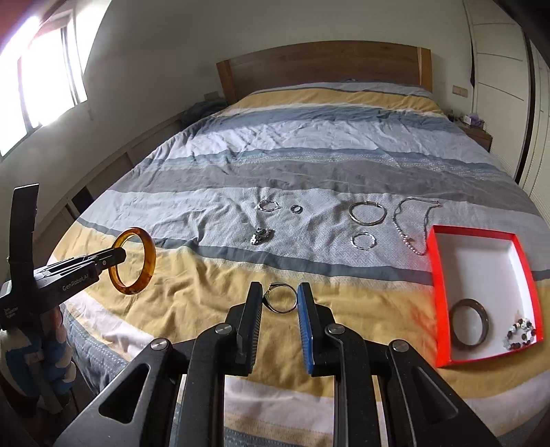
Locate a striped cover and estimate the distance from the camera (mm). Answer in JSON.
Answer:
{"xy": [310, 152], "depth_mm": 595}

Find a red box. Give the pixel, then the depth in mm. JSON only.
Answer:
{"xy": [439, 291], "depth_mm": 209}

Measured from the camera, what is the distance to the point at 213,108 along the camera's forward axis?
5.409ft

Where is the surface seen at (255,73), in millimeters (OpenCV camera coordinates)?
(-212, -1400, 1451)

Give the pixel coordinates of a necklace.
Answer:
(409, 224)

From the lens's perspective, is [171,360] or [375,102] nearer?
[171,360]

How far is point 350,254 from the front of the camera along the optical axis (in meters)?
0.306

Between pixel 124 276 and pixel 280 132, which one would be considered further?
pixel 280 132

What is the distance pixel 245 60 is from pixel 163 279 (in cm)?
191.7

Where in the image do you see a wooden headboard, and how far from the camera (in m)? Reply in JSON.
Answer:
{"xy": [323, 65], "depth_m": 1.265}

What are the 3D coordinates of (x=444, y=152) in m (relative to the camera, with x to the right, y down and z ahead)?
(0.554, -0.276, 0.513)

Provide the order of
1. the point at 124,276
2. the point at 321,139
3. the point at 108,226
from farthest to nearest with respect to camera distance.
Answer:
1. the point at 321,139
2. the point at 108,226
3. the point at 124,276

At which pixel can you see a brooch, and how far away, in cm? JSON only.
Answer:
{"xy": [262, 236], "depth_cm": 36.4}

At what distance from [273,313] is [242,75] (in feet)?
6.511

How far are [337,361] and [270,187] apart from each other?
0.434m

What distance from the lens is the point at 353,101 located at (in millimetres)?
1065

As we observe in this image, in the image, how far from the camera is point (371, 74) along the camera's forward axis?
1.202 m

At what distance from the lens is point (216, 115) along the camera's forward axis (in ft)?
4.393

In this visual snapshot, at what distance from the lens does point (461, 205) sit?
0.319 meters

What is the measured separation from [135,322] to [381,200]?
0.494 meters

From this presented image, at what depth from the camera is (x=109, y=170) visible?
1.152 m

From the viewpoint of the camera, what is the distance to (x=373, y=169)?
464mm

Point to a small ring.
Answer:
(296, 209)
